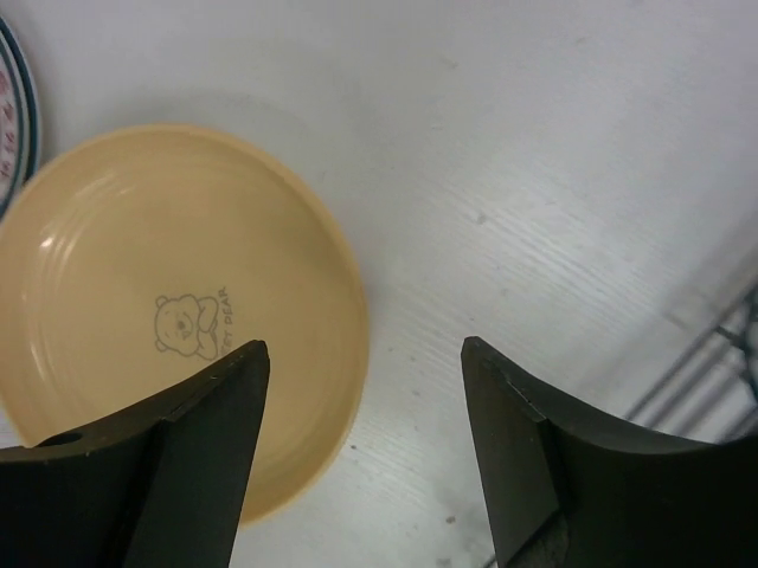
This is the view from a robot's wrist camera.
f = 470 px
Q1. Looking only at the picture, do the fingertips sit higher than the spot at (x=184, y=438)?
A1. yes

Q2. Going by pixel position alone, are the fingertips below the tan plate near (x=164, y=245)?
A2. yes

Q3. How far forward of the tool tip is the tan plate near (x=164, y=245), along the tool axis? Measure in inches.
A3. 3.8

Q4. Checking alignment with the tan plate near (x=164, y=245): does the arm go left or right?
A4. left

